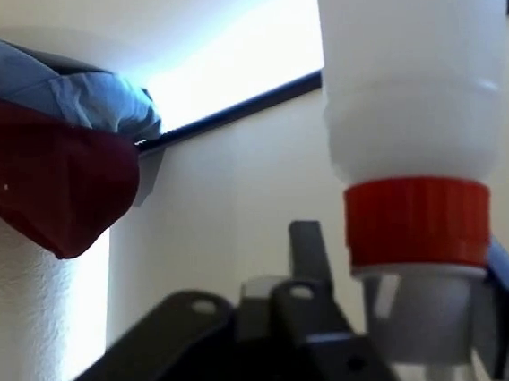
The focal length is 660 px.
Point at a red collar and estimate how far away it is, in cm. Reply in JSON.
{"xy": [417, 224], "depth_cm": 14.2}
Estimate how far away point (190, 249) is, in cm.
69.8
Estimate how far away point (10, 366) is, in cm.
75.4
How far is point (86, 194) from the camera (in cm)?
67.2
